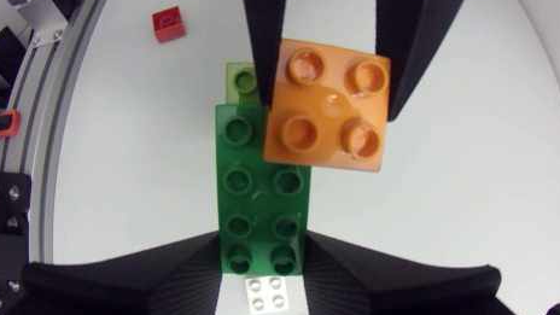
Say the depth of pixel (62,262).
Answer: Roughly 0.197 metres
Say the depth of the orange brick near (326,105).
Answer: Roughly 0.064 metres
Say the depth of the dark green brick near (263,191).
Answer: Roughly 0.099 metres
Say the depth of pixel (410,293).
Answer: Roughly 0.040 metres
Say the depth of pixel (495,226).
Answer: Roughly 0.250 metres
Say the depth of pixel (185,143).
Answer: Roughly 0.240 metres
